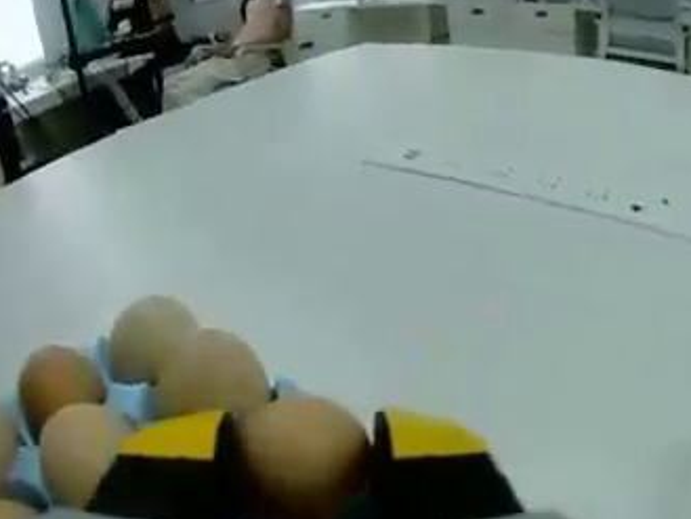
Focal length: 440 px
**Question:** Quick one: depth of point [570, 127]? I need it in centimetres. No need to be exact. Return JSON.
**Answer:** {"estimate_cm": 41}

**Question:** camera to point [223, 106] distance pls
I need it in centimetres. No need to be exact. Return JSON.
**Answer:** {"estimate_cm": 65}

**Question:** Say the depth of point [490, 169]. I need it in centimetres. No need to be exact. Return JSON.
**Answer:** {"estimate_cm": 35}

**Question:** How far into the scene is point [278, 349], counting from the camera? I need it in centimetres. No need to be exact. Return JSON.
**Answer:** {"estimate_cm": 21}

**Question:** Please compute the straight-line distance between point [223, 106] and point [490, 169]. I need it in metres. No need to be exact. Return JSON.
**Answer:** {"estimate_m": 0.46}

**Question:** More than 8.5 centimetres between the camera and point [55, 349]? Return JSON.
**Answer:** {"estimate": true}

